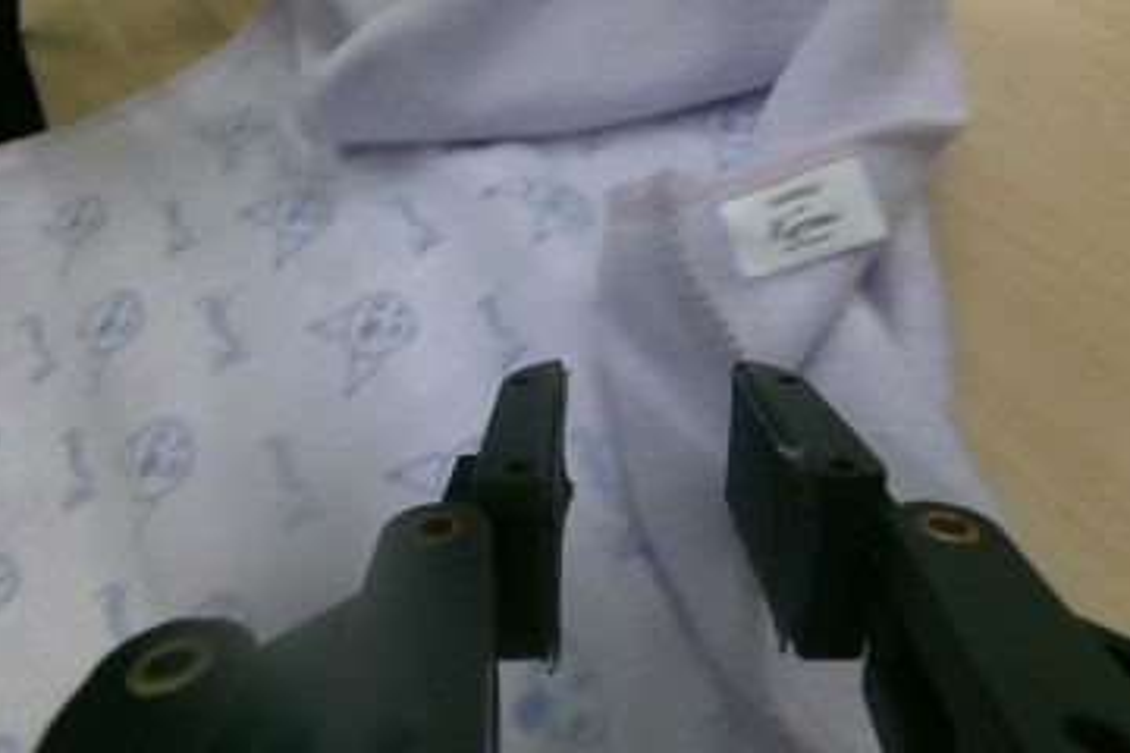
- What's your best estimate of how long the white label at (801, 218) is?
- 30 millimeters
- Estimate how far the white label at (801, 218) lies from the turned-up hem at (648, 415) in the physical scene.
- 50 millimeters
